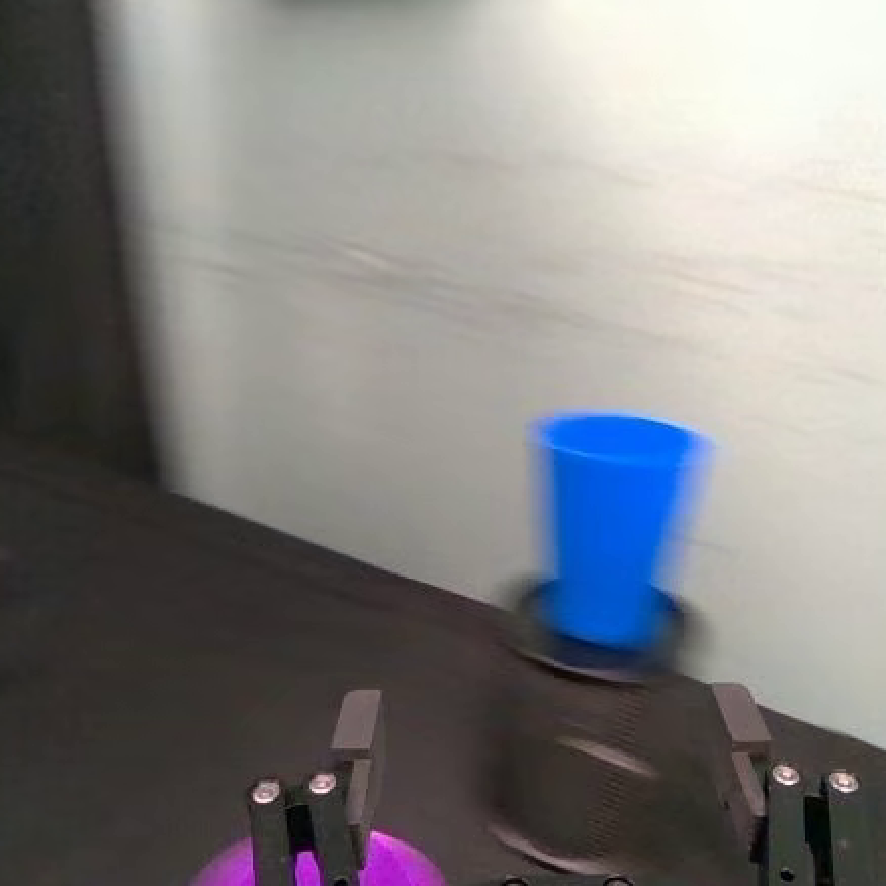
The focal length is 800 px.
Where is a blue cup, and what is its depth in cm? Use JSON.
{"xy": [617, 470], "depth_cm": 28.5}
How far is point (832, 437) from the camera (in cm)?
66.0
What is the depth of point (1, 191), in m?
0.82
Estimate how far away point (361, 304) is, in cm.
88.0
